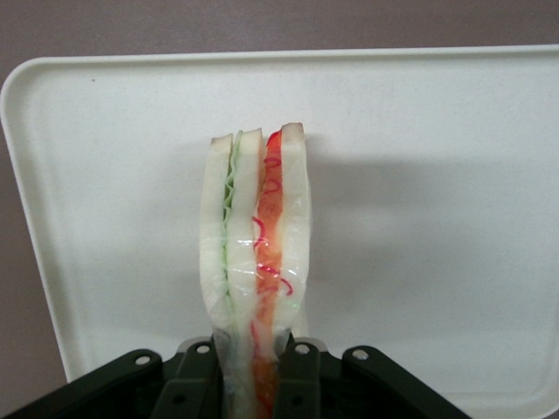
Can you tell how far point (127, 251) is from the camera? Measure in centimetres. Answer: approx. 23.5 centimetres
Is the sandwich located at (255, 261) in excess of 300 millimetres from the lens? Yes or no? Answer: no
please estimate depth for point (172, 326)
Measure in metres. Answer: approx. 0.252 metres
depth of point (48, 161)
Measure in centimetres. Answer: approx. 21.7 centimetres
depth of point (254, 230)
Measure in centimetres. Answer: approx. 13.5 centimetres
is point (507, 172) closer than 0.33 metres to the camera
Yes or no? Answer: yes
